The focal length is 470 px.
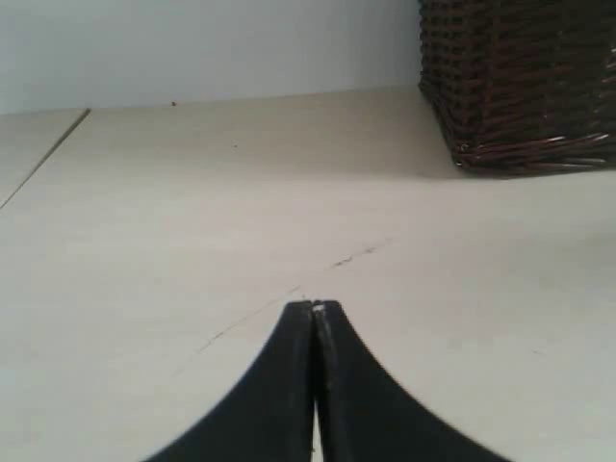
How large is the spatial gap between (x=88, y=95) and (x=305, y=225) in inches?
17.60

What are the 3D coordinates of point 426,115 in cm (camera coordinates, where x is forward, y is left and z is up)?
(58.2, -14.8, 11.5)

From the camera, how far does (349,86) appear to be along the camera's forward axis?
2.177ft

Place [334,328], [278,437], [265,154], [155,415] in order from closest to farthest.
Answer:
1. [278,437]
2. [334,328]
3. [155,415]
4. [265,154]

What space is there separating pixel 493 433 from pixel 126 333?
0.818 ft

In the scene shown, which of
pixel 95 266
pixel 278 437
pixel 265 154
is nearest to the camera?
pixel 278 437

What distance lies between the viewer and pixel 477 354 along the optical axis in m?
0.302

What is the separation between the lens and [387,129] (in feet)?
1.853

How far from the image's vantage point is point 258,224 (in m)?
0.437

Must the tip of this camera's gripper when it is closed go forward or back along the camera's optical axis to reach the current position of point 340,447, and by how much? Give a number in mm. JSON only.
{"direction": "back", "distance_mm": 59}

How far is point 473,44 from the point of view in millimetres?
400

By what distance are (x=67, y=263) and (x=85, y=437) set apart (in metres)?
0.179

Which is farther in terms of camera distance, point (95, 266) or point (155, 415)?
point (95, 266)

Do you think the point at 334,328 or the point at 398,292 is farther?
the point at 398,292

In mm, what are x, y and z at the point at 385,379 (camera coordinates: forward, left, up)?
(80, -13, -29)

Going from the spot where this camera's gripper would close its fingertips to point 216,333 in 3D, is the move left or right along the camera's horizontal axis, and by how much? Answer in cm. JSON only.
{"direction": "left", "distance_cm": 6.6}

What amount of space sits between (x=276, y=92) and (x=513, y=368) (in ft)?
1.619

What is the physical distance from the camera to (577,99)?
0.410 metres

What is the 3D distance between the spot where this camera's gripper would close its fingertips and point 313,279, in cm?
25.2

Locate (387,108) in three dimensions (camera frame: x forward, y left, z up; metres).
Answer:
(0.611, -0.104, 0.131)

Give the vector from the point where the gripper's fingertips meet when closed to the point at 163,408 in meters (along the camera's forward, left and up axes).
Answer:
(0.174, 0.090, -0.090)

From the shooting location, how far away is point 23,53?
2.154 feet

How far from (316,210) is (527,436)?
9.83 inches

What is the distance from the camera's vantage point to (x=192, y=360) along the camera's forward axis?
321mm

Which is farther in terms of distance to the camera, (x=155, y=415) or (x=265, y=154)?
(x=265, y=154)

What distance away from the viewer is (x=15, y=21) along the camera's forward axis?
0.630 meters

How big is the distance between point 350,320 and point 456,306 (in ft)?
0.247
